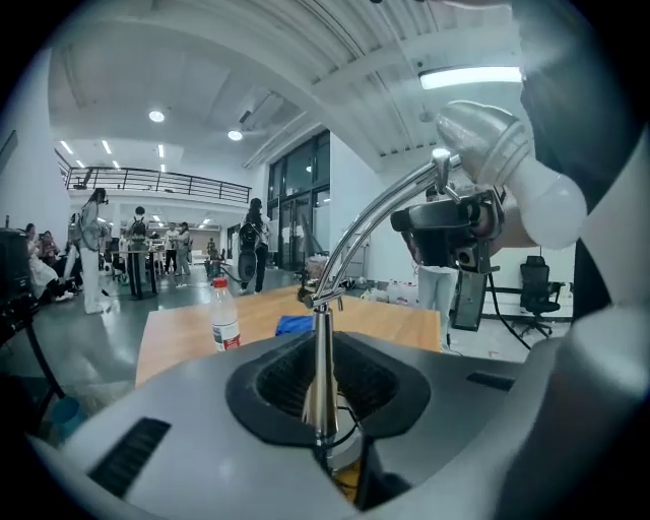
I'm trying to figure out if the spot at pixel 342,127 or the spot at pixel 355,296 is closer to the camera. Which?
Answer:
the spot at pixel 342,127
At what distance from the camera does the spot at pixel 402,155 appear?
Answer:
2.36 m
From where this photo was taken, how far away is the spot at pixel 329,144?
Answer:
3.71 m
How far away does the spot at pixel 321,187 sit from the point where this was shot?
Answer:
3.93 m
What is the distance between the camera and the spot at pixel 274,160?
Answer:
5.14 m
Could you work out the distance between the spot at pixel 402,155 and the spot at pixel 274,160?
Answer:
4.73 m
